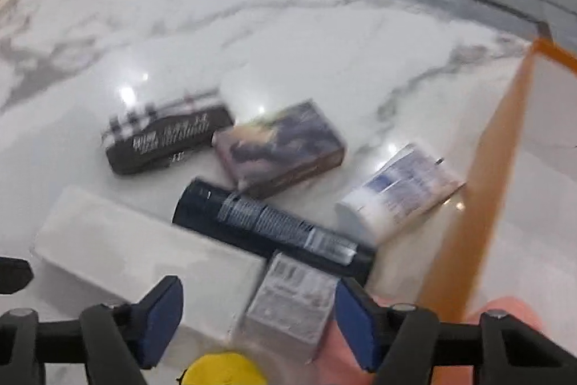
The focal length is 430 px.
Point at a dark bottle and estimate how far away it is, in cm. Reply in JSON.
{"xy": [234, 219], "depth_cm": 27.6}
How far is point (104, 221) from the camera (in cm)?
27.6
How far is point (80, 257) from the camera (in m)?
0.262
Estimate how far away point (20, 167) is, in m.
0.338
